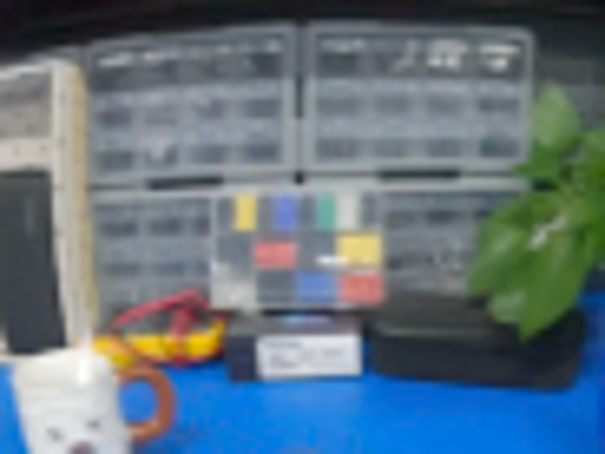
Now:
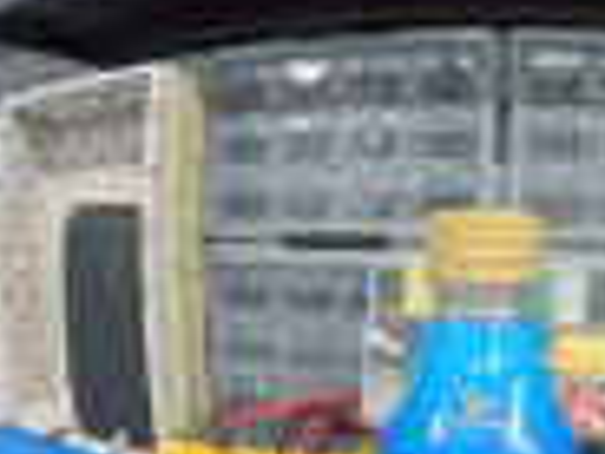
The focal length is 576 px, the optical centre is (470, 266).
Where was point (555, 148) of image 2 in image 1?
[337, 107]
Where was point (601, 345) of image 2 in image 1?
[368, 242]
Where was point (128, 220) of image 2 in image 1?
[40, 180]
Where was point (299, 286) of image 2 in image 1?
[159, 217]
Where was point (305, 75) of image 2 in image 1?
[159, 61]
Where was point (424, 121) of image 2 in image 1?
[244, 92]
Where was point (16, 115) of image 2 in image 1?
out of view
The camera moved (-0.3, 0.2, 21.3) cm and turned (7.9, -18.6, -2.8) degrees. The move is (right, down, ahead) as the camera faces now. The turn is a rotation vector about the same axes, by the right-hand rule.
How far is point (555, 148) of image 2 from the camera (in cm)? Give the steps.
Same point in image 1: (337, 107)
Lens distortion: too large to triangulate
Estimated depth ≈ 46.5 cm
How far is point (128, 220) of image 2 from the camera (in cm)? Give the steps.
Same point in image 1: (40, 180)
Lens distortion: too large to triangulate
Estimated depth ≈ 41.4 cm
